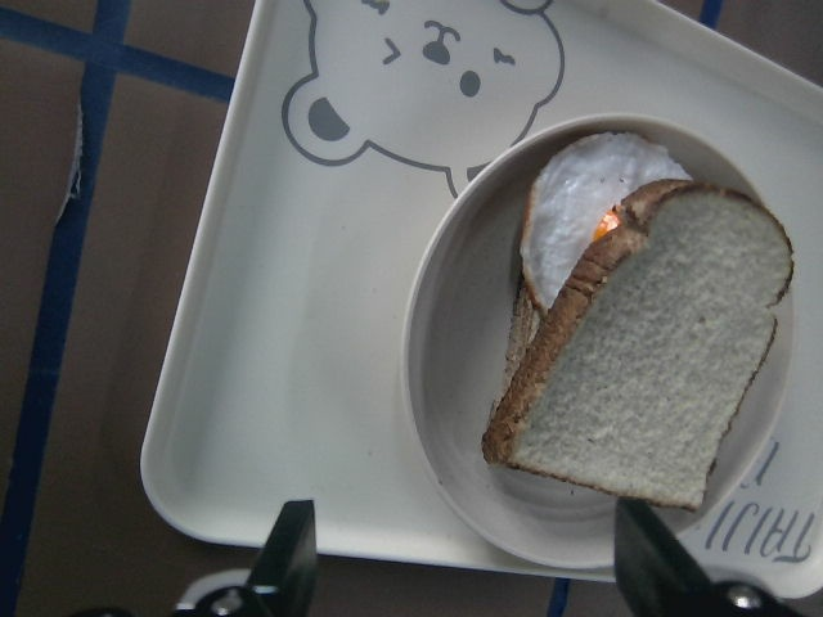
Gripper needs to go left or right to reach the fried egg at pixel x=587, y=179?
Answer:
right
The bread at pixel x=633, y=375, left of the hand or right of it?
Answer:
right
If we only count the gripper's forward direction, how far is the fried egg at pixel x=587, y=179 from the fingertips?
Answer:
9.6 centimeters
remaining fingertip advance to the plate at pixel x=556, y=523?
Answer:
12.1 centimeters
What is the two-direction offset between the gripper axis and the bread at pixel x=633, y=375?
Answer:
7.7 centimeters right, 2.1 centimeters up
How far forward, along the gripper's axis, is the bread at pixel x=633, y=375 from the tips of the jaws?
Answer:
9.0 centimeters
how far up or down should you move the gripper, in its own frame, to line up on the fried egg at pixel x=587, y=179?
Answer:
10.1 centimeters up
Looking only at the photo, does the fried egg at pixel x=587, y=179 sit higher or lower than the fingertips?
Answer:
higher
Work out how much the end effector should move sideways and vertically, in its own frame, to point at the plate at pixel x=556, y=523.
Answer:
5.5 centimeters right, 5.9 centimeters down
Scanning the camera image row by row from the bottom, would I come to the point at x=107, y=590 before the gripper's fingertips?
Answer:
yes
